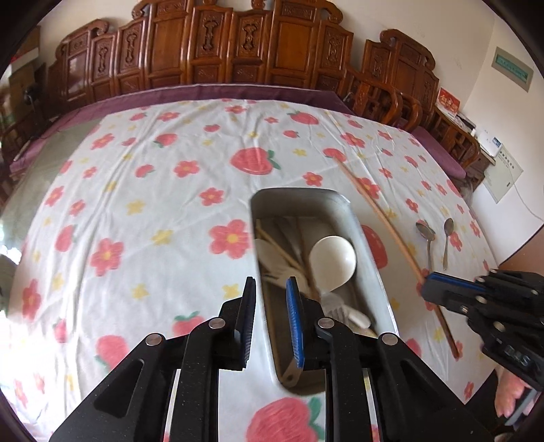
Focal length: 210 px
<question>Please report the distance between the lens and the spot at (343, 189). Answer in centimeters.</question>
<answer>33.6 centimeters.</answer>
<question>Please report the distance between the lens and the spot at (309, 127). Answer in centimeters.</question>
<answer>45.4 centimeters.</answer>
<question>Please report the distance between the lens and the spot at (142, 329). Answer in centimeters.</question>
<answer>17.1 centimeters.</answer>
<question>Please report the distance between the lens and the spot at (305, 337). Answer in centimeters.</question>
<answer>7.5 centimeters.</answer>
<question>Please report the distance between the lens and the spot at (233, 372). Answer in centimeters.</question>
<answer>16.6 centimeters.</answer>
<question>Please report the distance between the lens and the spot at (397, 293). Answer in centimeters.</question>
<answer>23.8 centimeters.</answer>
